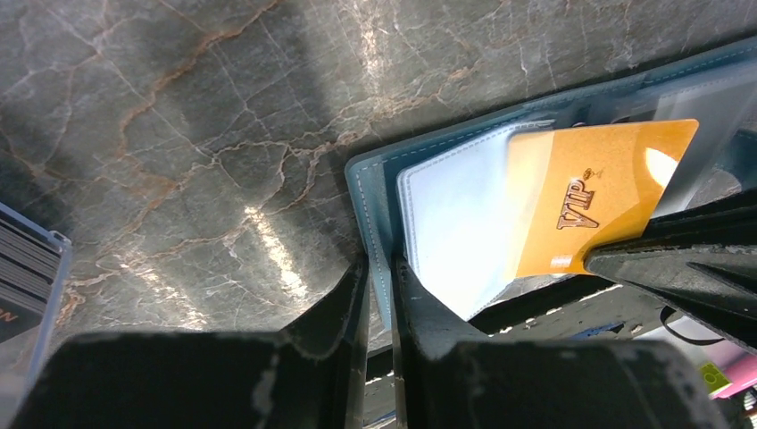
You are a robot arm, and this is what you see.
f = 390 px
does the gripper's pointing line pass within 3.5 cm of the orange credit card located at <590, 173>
no
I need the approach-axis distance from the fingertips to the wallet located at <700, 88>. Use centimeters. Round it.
3
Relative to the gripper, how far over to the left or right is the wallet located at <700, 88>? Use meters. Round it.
0.11 to the right
